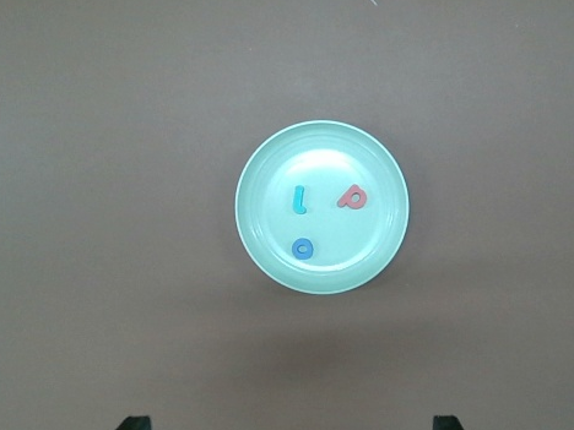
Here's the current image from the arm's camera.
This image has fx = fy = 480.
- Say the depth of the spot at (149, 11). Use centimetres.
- Maybe 56.7 centimetres.
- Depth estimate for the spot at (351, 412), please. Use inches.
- Maybe 22.9 inches.
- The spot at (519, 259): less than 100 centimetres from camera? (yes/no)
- yes
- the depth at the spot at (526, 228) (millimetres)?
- Estimated at 544 millimetres.
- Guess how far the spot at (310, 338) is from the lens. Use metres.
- Close to 0.580 metres.
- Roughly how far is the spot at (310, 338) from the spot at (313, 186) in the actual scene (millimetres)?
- About 187 millimetres apart.
